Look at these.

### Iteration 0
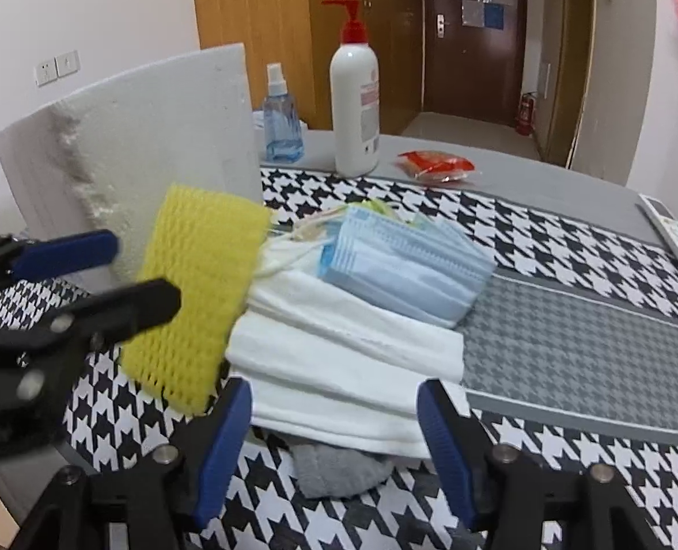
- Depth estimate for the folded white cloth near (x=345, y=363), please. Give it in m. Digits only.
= 0.156
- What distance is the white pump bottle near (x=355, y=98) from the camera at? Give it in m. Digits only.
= 0.316
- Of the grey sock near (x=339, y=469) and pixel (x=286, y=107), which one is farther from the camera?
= pixel (x=286, y=107)
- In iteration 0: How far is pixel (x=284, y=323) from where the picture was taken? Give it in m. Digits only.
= 0.168

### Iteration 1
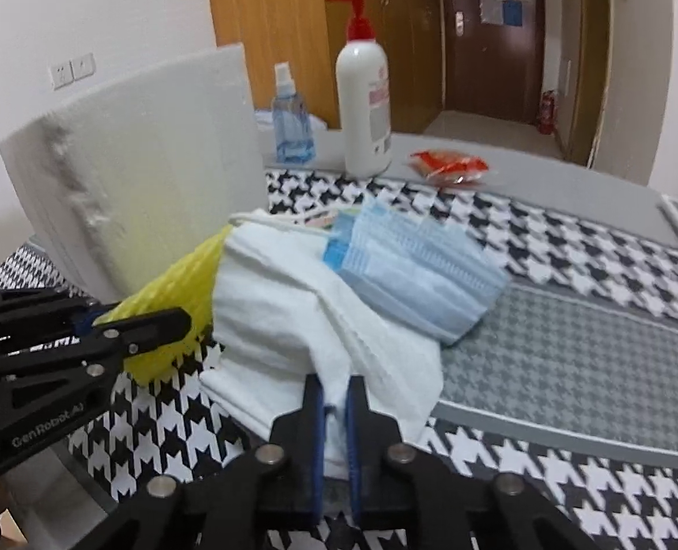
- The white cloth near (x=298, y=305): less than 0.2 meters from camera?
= yes
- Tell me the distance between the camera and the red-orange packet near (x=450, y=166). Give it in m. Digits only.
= 0.324
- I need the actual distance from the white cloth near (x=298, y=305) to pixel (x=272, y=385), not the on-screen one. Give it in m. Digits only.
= 0.032

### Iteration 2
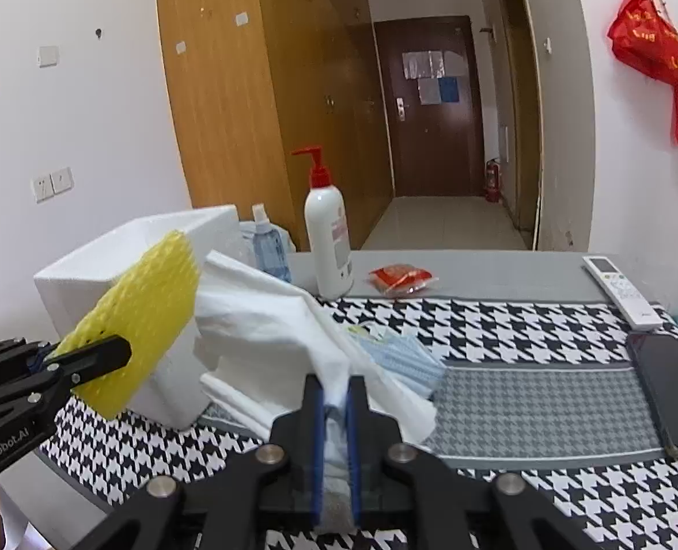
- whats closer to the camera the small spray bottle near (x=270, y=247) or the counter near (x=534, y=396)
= counter
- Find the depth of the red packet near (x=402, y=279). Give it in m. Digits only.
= 0.439

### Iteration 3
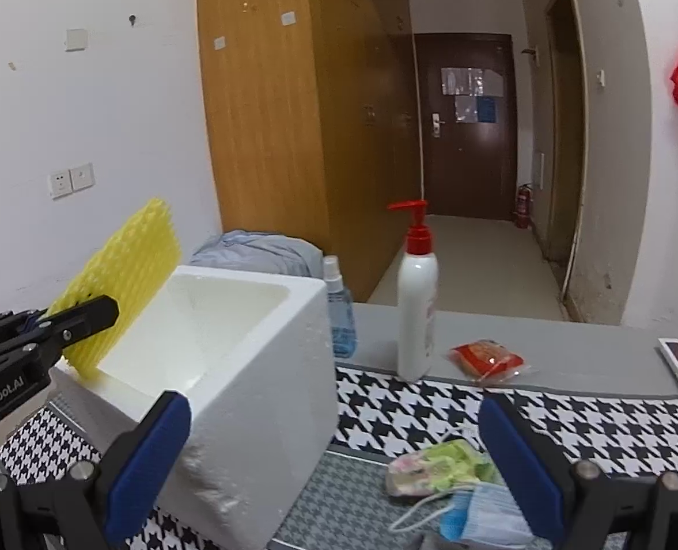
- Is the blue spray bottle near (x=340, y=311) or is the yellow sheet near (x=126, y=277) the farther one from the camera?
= blue spray bottle
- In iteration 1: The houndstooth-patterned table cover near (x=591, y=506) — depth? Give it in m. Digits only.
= 0.103

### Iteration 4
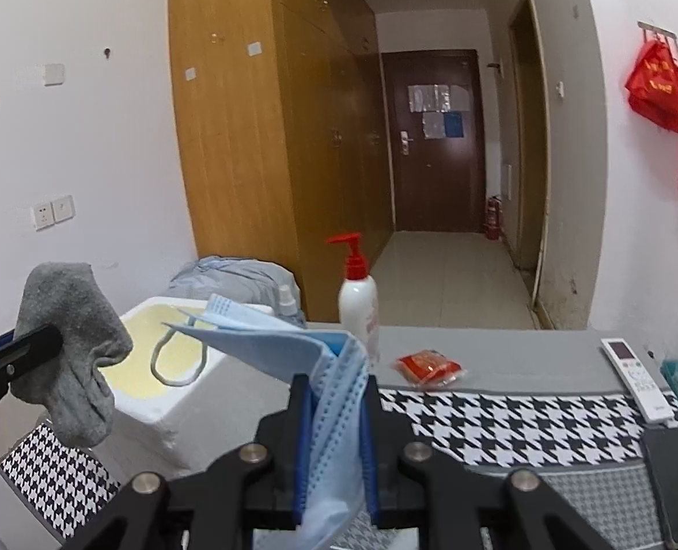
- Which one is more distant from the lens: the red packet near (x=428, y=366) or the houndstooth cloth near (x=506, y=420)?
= red packet
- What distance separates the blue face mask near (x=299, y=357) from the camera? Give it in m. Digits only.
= 0.121
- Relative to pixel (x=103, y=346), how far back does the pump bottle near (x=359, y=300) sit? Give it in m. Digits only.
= 0.245
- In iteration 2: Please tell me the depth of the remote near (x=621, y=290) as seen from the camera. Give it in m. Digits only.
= 0.342
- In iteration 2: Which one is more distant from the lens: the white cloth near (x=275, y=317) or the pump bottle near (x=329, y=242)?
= pump bottle
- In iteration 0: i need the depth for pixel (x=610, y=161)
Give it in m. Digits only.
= 1.067
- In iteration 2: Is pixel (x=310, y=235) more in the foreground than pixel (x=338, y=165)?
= yes
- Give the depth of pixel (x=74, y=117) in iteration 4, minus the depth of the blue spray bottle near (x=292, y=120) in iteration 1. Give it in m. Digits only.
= 0.556
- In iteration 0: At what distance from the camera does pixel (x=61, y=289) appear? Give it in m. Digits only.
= 0.254
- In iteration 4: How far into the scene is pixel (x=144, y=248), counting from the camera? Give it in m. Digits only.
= 1.374
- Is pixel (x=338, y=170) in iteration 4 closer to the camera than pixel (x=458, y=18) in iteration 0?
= yes
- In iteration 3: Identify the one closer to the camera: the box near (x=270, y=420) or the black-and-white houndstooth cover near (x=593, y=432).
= box
